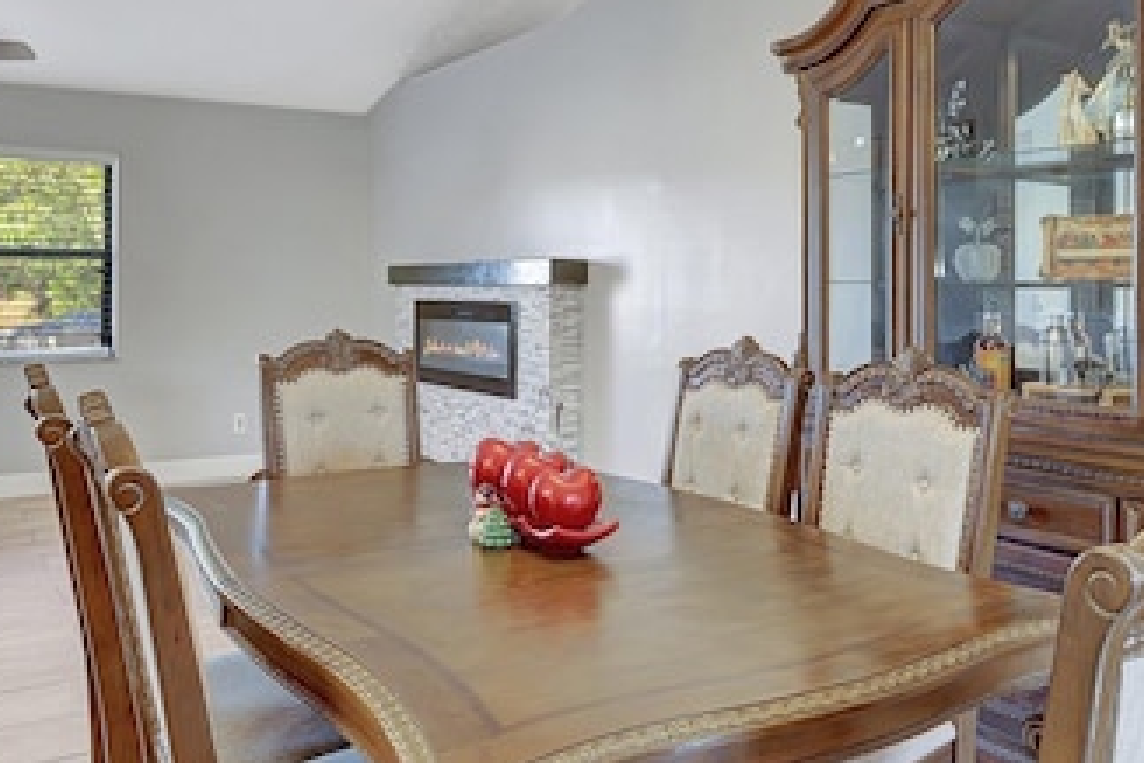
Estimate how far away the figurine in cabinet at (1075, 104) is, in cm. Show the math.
Endpoints: (1069, 70), (1079, 147)
True span ≈ 18.9 cm
Span in the image = √((1079 - 1069)² + (147 - 70)²) = 78 px
Focal length ≈ 1150 px
Distance from the camera = focal length × true span / span in the image = 1150 × 18.9 / 78 = 278.7 cm
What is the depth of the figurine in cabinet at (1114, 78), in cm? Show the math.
Endpoints: (1112, 15), (1104, 144)
True span ≈ 30.1 cm
Span in the image = √((1112 - 1104)² + (144 - 15)²) = 129 px
Distance from the camera = focal length × true span / span in the image = 1150 × 30.1 / 129 = 268.3 cm
